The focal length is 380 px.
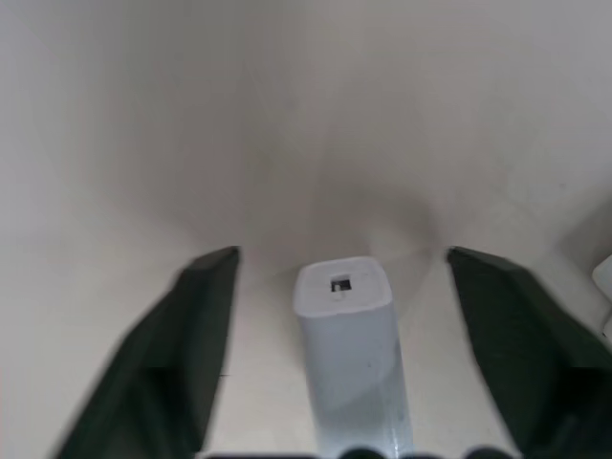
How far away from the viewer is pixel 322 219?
4.51 inches

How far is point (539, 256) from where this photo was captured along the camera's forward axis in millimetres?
119

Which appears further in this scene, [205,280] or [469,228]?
[469,228]

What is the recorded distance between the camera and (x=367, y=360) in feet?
0.27

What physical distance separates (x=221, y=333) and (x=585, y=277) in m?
0.12

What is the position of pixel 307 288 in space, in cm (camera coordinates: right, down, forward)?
(0.0, 1.5, 9.4)

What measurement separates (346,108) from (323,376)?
0.235 ft

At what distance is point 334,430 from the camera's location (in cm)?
8.6

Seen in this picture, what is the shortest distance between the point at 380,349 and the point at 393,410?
1.6cm

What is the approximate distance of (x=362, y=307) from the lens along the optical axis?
0.272 feet

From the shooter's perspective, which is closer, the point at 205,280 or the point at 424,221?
the point at 205,280

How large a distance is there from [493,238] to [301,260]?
0.06m

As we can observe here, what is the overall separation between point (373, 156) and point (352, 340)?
5.4 centimetres

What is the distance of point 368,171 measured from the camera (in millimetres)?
111

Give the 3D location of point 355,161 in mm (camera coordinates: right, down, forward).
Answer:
(14, -20, 110)

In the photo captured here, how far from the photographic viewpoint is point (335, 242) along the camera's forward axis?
0.378 feet

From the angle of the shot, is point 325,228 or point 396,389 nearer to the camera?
point 396,389

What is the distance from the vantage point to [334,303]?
86mm

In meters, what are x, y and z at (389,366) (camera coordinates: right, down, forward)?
(0.019, 0.031, 0.084)

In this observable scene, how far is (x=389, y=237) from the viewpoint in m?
0.12
